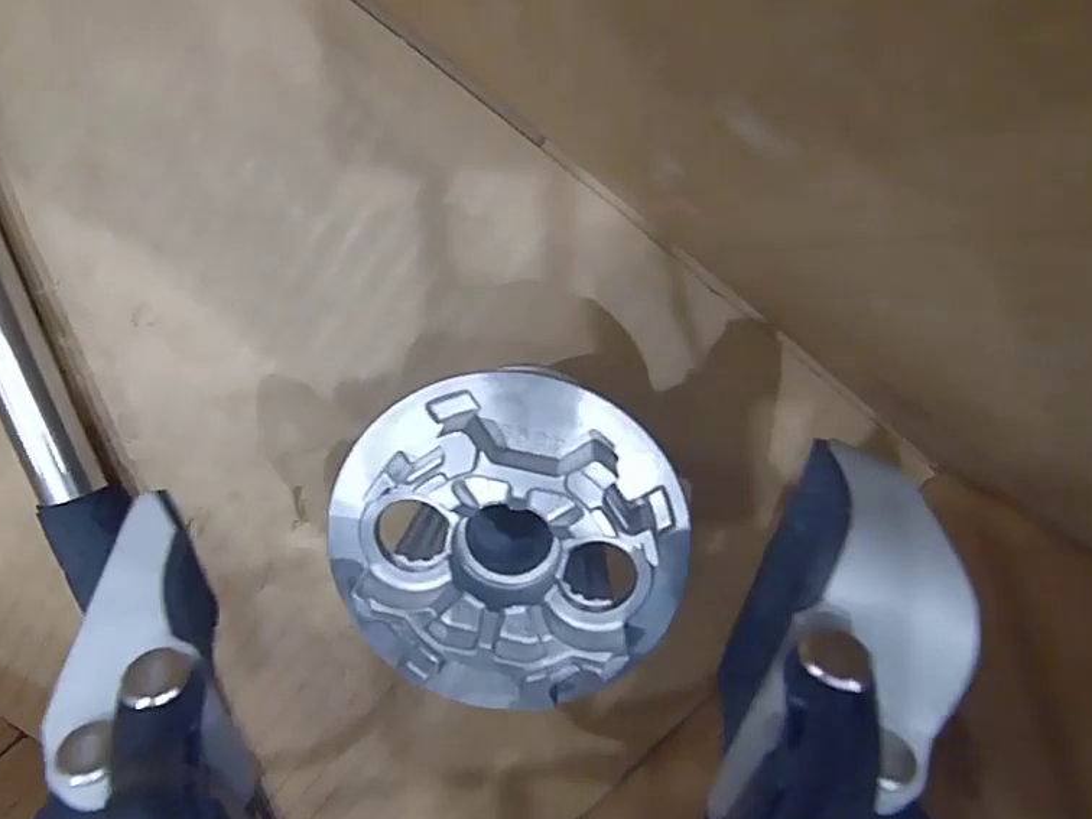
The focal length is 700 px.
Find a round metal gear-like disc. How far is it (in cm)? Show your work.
Position in the image: (504, 578)
Edge pixels: (352, 618), (666, 461)
Span in the image = sqrt((666 - 352)^2 + (618 - 461)^2) = 351 px
Physical span: about 5.7 cm
Depth = focal length * physical span / span in the image = 700 * 5.7 / 351 = 11.4 cm
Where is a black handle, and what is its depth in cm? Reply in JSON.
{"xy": [81, 546], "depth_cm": 16.8}
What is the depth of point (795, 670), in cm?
7.7
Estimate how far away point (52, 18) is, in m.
0.15
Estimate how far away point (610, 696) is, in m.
0.19
